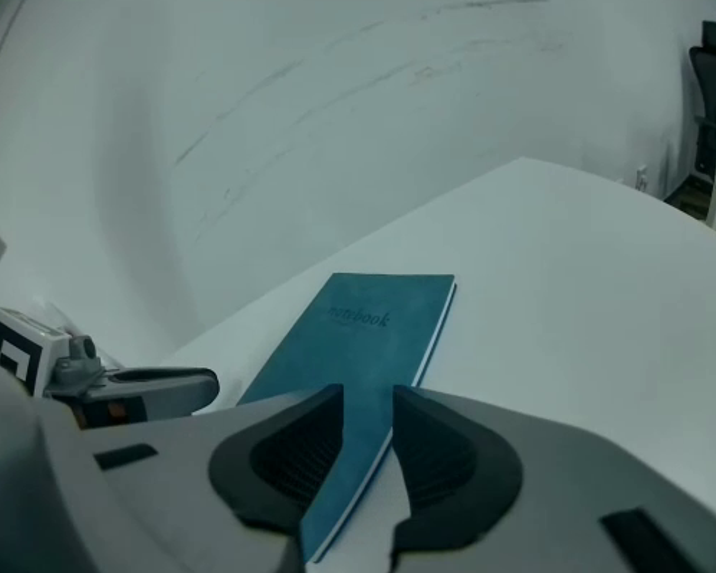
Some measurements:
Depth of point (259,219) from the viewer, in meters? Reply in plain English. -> From where the picture was taken, point (259,219) is about 0.465 meters away.
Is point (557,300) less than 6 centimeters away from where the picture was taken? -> nope
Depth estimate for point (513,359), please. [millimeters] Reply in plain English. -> In camera coordinates, point (513,359) has a depth of 111 millimeters.
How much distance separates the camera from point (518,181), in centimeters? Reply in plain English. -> The distance from the camera to point (518,181) is 22.6 centimeters.
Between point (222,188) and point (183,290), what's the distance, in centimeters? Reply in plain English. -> Point (222,188) and point (183,290) are 34.8 centimeters apart.
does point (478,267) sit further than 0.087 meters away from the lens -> yep
